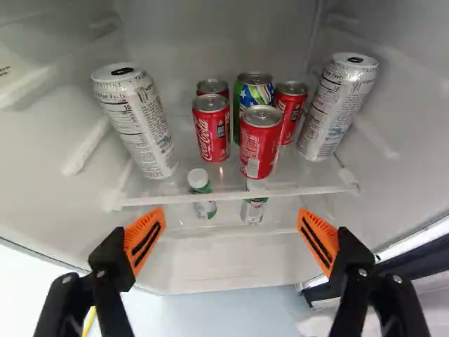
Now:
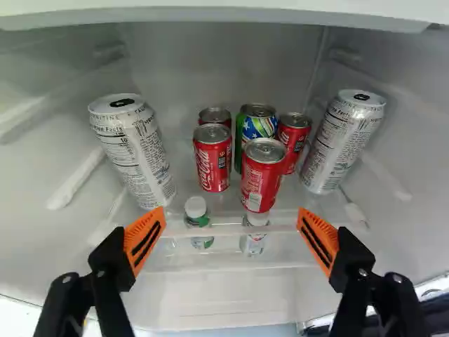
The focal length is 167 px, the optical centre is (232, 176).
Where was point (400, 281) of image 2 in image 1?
on the gripper
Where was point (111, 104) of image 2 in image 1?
[112, 72]
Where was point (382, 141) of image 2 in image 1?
[374, 104]
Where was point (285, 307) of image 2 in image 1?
[284, 271]
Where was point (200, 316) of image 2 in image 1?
[207, 280]
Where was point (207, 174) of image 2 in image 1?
[207, 144]
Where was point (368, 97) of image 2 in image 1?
[362, 60]
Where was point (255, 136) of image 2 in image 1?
[252, 104]
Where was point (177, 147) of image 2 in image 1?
[177, 123]
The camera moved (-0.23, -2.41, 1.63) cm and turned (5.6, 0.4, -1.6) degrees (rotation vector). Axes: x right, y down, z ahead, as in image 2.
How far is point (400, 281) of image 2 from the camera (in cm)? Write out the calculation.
In image 1: it moves with the camera, so can't triangulate
Depth ≈ 9.6 cm
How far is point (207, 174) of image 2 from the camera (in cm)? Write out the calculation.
In image 1: (207, 144)
Lens distortion: small
With the camera's turn undone = (207, 144) rotated by (-5.6, -0.4, 1.6) degrees = (207, 160)
Parallax in y = 160 - 174 = -14 px
Pixels from centre = 160 - 176 = -16 px
Depth = (focal length * move down - pixels from centre * move ahead) / parallax = (167 * (-2.41) - (-16) * 1.63) / (-14) = (-402.47 - (-26.08)) / (-14) = -376.39 / (-14) = 26.9 cm
